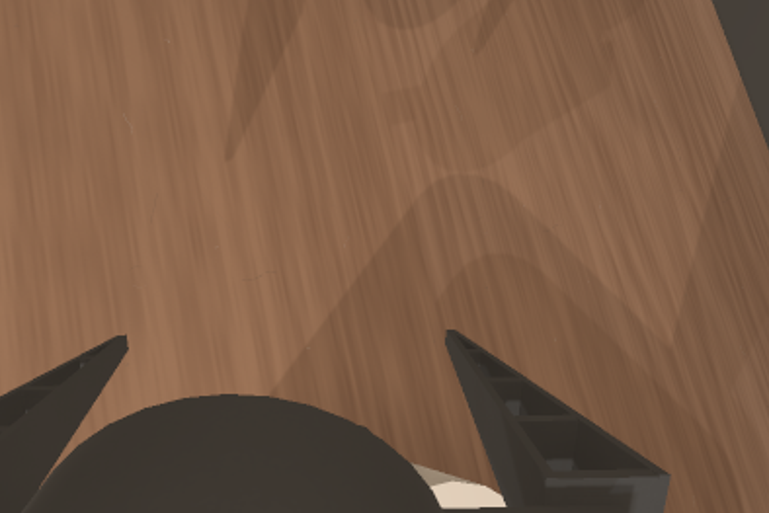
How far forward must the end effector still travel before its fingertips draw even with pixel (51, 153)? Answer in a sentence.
Depth-wise, along the approach, pixel (51, 153) lies in front of the fingers by 5.8cm.
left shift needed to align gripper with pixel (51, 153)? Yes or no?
Yes.
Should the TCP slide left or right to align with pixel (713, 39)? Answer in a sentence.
To grasp pixel (713, 39), the jaws have to slide right.
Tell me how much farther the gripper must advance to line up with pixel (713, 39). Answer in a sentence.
The axial distance from the jaws to pixel (713, 39) is 27.5cm.
